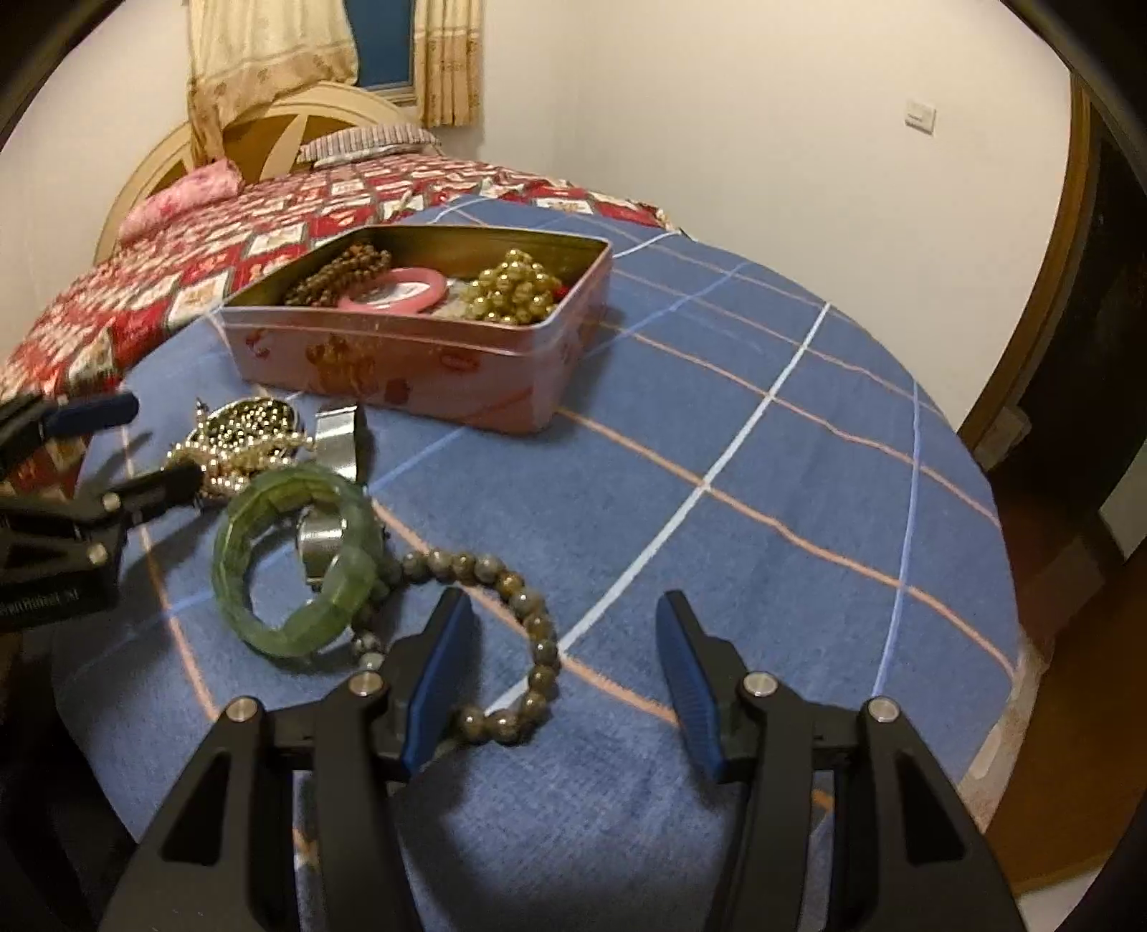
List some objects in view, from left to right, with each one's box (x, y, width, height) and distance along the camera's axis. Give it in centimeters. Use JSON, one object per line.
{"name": "bed", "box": [4, 102, 1038, 830], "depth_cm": 19.1}
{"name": "green beaded bracelet", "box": [211, 461, 178, 197], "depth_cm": 10.7}
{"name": "pink metal tin box", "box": [221, 225, 391, 209], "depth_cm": 16.4}
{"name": "brown beaded bracelet", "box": [282, 243, 109, 64], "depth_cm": 25.9}
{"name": "striped pillow", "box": [297, 123, 143, 40], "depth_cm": 133.3}
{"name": "brown beaded bracelet", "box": [352, 548, 208, 198], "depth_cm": 9.5}

